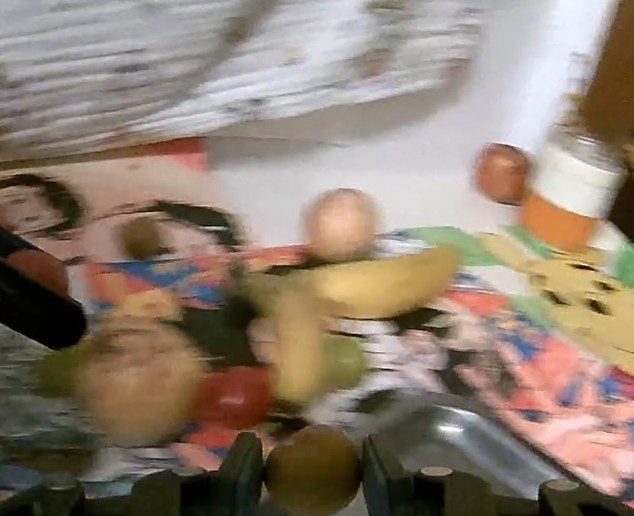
Need depth of pixel <398, 414> from the camera.
Answer:
roughly 27.9 cm
How far back from the lens is pixel <335, 339>?
Answer:
roughly 29.6 cm
Tell me how much more distant pixel <86, 179> is than pixel <68, 434>.
Answer:
roughly 18.7 cm
Work out which of pixel <106, 168> and pixel <4, 454> is closer to the camera.
Answer:
pixel <4, 454>
What distance separates pixel <181, 126> from the camera?
Answer:
roughly 43.4 cm
